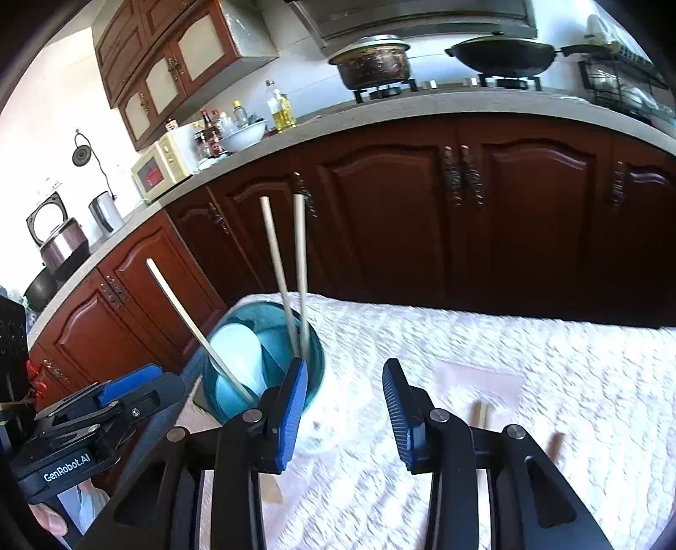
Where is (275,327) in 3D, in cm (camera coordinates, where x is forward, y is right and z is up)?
(25.7, -6.6, -2.7)

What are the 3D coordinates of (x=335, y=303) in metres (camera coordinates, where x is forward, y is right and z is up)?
(0.353, -0.008, -0.004)

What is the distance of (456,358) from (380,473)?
14.4 centimetres

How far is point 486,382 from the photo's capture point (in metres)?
0.233

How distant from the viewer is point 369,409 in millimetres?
279

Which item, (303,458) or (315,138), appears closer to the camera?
(303,458)

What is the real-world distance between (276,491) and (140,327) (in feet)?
3.553

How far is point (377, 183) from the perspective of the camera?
596 mm

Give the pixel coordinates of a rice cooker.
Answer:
(64, 244)

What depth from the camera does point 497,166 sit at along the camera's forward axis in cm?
43.9

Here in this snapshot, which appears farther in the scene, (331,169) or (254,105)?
(254,105)

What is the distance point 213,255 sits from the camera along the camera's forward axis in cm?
106.5

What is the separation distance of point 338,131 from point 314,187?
182 mm

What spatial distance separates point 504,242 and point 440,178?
23.1cm

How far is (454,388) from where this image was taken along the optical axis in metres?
0.250

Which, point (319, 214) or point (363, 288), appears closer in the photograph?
point (319, 214)

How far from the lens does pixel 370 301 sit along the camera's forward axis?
91.1 cm

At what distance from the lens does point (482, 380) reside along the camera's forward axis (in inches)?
9.29
